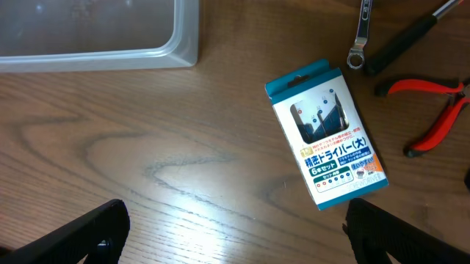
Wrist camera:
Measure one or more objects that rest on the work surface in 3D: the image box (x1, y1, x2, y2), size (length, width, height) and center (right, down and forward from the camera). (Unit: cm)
- screwdriver set box: [265, 59, 388, 210]; [14.6, 7.6, 2.4]; [9.4, 0.1, 25.7] cm

